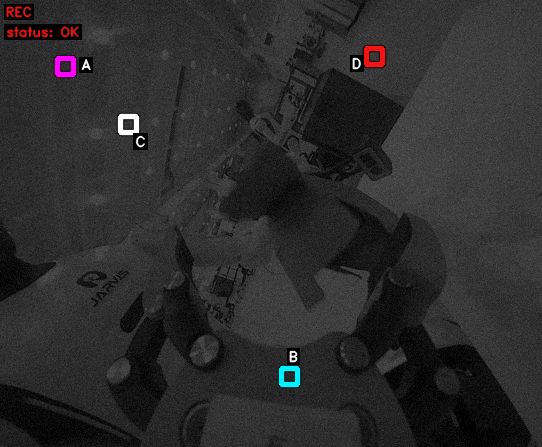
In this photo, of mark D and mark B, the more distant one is mark D.
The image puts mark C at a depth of 4.08m.
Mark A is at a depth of 2.63m.
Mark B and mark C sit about 5.46m from each other.
